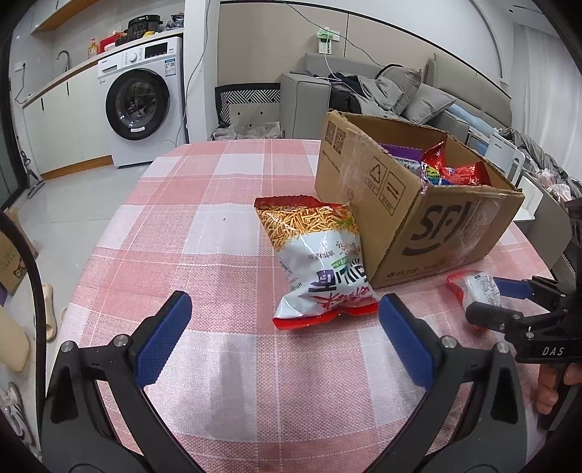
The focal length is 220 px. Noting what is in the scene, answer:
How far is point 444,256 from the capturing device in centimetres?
17.6

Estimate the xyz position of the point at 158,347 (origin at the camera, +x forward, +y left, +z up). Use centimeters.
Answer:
(6.8, 4.9, -4.5)

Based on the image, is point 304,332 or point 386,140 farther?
point 386,140

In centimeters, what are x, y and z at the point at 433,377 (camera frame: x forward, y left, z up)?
(5.0, -4.8, -4.8)

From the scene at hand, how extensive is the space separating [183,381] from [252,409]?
0.164ft

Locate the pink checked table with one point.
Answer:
(189, 254)

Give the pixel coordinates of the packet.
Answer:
(473, 291)

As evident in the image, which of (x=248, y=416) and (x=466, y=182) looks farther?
(x=466, y=182)

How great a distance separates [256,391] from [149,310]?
0.11 m

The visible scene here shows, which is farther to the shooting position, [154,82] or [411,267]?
[154,82]

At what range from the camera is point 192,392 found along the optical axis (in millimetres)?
110

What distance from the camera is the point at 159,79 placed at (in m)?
1.05

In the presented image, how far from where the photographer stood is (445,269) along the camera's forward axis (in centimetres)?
19.4

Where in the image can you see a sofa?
(305, 108)

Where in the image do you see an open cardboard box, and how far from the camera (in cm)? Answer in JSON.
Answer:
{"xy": [429, 214], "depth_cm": 13.5}

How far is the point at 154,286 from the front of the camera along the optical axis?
0.18 m

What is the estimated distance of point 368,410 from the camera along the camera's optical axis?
105mm

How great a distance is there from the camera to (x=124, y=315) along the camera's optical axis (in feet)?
0.49

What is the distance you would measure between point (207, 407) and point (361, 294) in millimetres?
132

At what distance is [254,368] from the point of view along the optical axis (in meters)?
0.13

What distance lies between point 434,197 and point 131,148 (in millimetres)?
1915

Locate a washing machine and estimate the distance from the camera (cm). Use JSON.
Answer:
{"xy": [142, 102], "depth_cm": 113.8}
